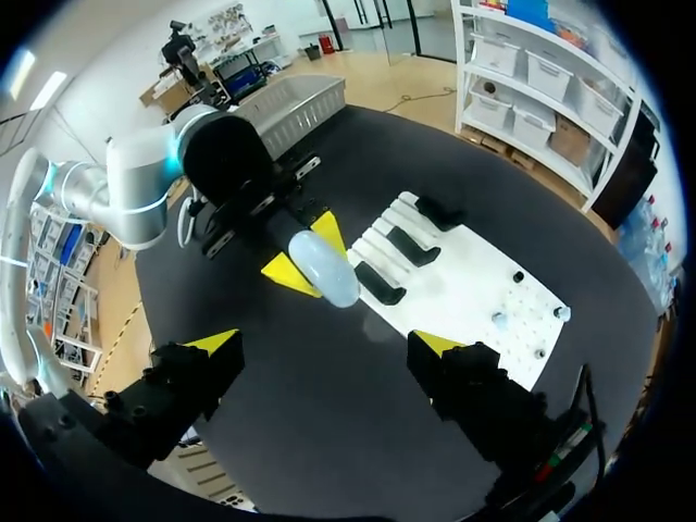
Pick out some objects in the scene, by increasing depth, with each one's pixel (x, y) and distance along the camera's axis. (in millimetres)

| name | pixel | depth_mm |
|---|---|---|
| white board | [472, 293] | 228 |
| gray plastic crate | [288, 109] | 556 |
| white storage bin | [493, 110] | 980 |
| cardboard box | [172, 99] | 1774 |

